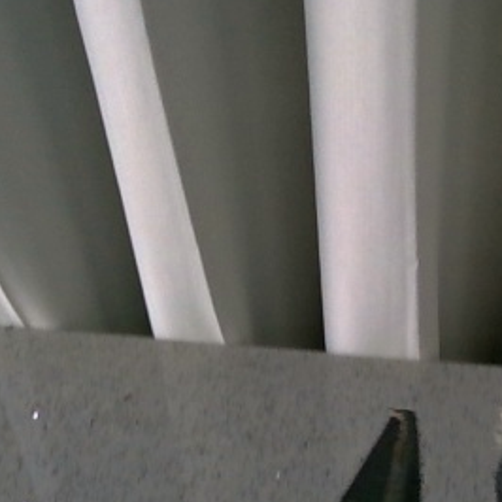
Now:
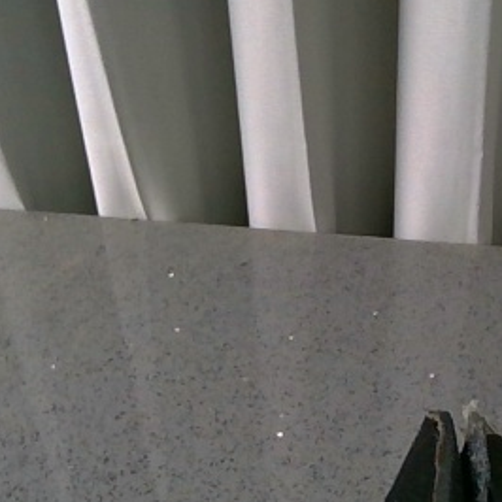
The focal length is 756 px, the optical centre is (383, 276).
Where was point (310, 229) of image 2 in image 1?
[217, 340]
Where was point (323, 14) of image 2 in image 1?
[207, 94]
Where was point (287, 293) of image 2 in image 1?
[172, 442]
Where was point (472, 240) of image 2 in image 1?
[413, 356]
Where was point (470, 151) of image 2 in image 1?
[403, 259]
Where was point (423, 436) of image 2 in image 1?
on the gripper
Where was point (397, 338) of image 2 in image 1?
out of view
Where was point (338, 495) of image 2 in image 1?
out of view
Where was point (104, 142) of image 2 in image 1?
out of view
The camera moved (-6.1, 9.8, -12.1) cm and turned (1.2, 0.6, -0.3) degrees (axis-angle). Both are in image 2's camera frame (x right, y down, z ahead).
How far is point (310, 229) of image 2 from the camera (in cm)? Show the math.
In image 1: (217, 340)
Lens distortion: small
Corrected for the turn = (217, 340) rotated by (-1.2, -0.6, 0.3) degrees = (208, 355)
Parallax in y = 355 - 229 = 126 px
Pixels from centre = 355 - 276 = 79 px
Depth = (focal length * move down - pixels from centre * move ahead) / parallax = (756 * 9.8 - 79 * (-12.1)) / 126 = (7408.8 - (-955.9)) / 126 = 8364.7 / 126 = 66.4 cm
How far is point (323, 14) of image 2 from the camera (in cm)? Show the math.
In image 1: (207, 94)
Lens distortion: small
Corrected for the turn = (207, 94) rotated by (-1.2, -0.6, 0.3) degrees = (200, 109)
Parallax in x = 200 - 323 = -123 px
Pixels from centre = 200 - 383 = -183 px
Depth = (focal length * move right - pixels from centre * move ahead) / parallax = (756 * (-6.1) - (-183) * (-12.1)) / (-123) = (-4611.6 - 2214.3) / (-123) = -6825.9 / (-123) = 55.5 cm
